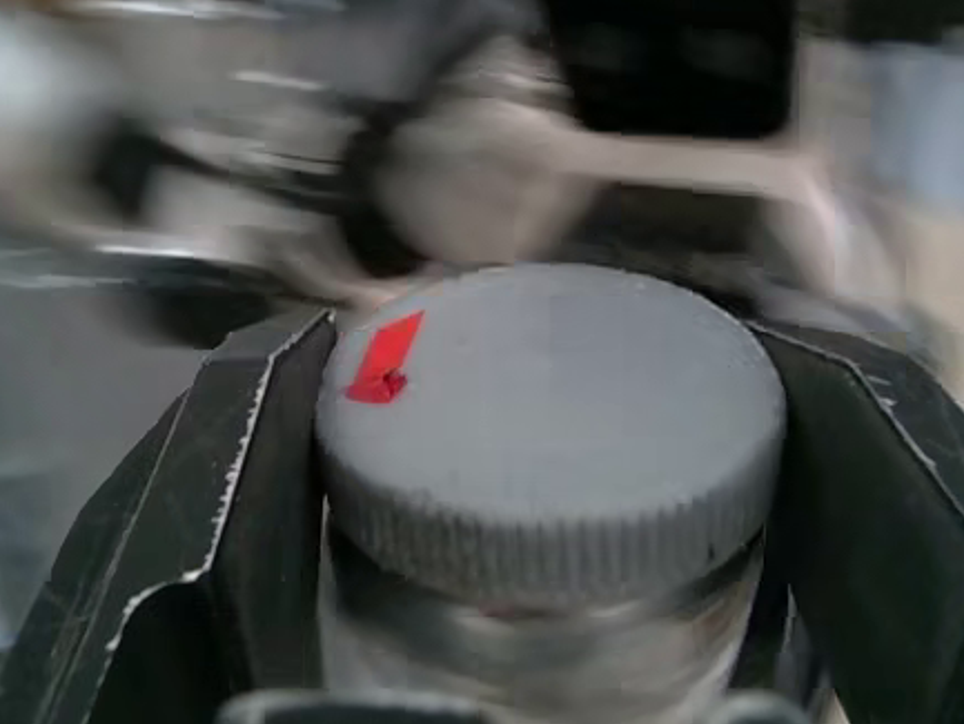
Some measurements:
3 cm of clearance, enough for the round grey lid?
no
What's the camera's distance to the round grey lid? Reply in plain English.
Its depth is about 8 cm.
